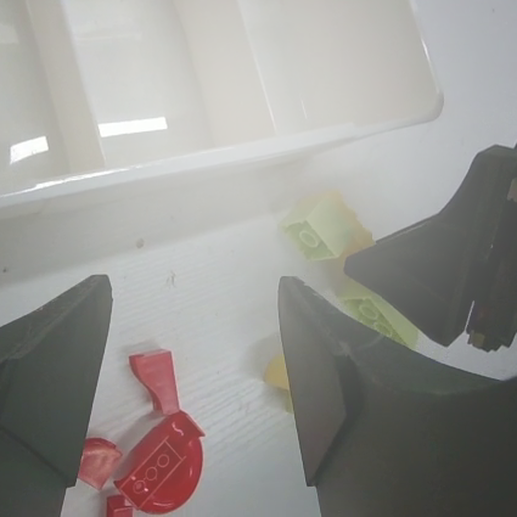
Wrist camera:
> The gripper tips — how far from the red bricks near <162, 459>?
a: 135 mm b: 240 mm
a
